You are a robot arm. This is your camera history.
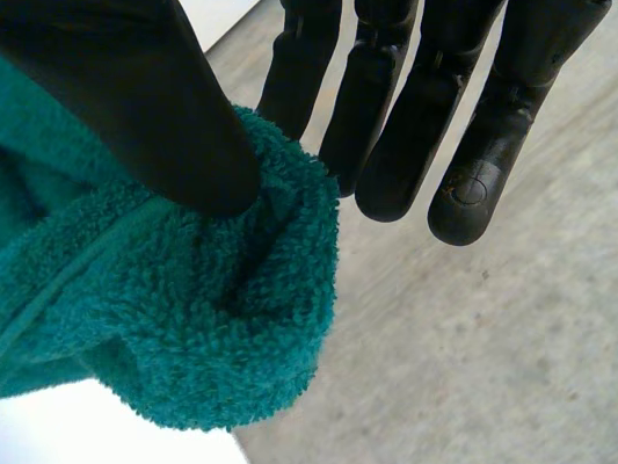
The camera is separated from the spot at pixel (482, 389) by 0.568 meters.
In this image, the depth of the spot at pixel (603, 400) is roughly 0.517 meters.
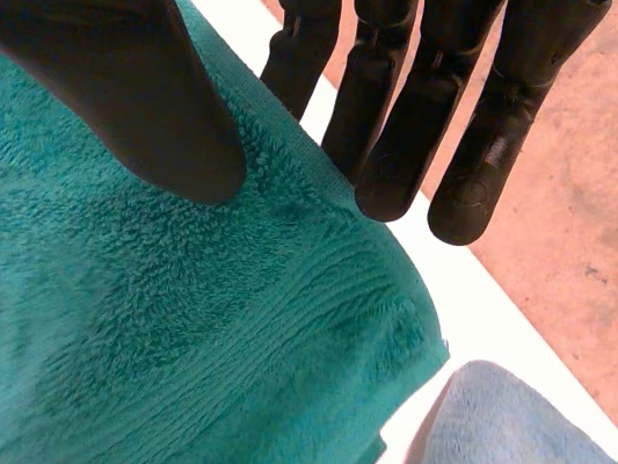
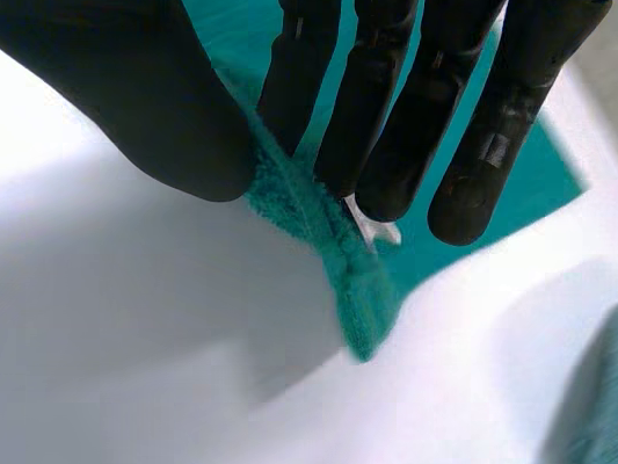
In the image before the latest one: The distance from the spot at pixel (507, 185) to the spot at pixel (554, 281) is 0.143 meters.
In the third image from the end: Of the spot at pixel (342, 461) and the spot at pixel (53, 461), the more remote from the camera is the spot at pixel (342, 461).
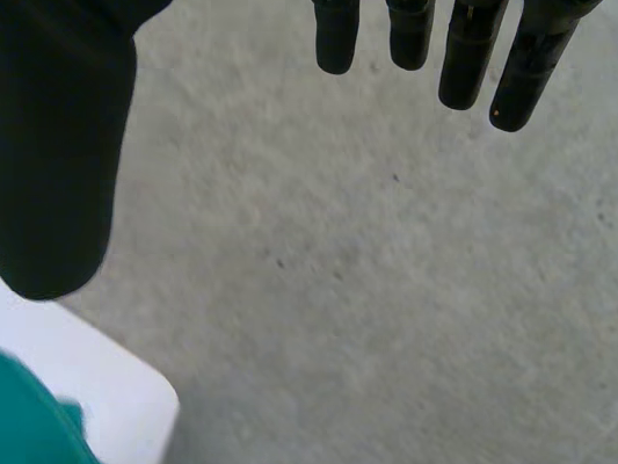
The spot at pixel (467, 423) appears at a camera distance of 0.646 meters.
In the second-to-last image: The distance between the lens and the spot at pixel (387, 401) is 0.208 meters.
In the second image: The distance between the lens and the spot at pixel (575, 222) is 0.572 meters.
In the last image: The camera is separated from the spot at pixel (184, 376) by 0.601 meters.
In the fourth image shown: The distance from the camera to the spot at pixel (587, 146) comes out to 0.576 meters.
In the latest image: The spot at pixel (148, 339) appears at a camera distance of 0.588 meters.
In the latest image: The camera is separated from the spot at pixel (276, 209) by 0.566 meters.
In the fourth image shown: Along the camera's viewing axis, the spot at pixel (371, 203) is 0.573 meters out.
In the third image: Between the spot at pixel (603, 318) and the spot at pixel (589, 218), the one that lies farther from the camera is the spot at pixel (589, 218).
